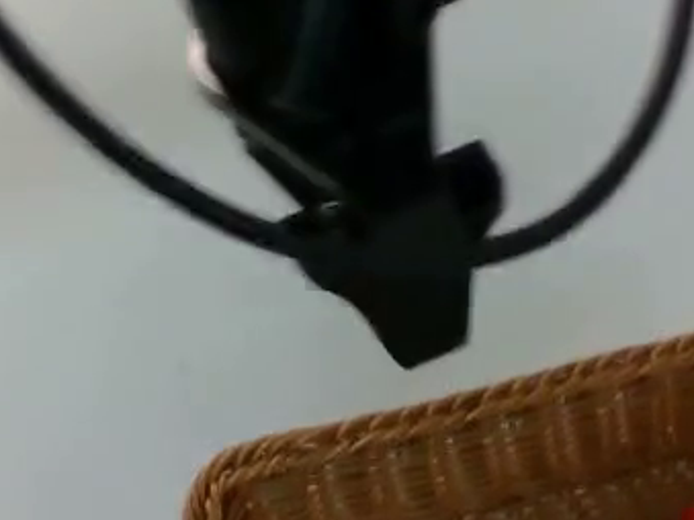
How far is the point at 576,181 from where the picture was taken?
2.085ft

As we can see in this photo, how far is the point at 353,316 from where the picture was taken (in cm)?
57.4

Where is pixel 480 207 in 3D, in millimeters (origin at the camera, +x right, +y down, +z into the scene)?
(33, -13, 309)

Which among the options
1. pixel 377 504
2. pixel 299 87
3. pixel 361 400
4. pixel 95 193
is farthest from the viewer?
pixel 95 193

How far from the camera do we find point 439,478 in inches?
19.17

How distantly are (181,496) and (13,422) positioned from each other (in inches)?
3.14

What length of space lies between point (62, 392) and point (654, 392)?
24.8 centimetres

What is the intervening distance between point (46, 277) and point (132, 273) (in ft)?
0.13

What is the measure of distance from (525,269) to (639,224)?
2.62 inches

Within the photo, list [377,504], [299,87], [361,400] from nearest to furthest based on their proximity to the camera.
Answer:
[299,87], [377,504], [361,400]

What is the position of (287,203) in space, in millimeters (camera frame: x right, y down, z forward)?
(-29, -28, 609)

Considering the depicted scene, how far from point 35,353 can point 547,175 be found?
268mm

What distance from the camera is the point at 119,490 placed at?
1.677 ft

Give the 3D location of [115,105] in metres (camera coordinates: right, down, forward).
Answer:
(-0.118, -0.079, 0.636)

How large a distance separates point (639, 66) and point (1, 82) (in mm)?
338

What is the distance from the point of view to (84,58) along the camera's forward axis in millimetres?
653

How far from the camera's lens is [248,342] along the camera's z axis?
0.56 m

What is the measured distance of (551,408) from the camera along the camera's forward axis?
48.7cm

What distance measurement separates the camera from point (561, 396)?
1.588 ft

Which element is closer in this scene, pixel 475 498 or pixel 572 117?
pixel 475 498

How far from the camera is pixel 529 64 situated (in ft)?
2.23

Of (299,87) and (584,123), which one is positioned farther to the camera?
(584,123)

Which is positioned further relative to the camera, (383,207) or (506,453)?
(506,453)
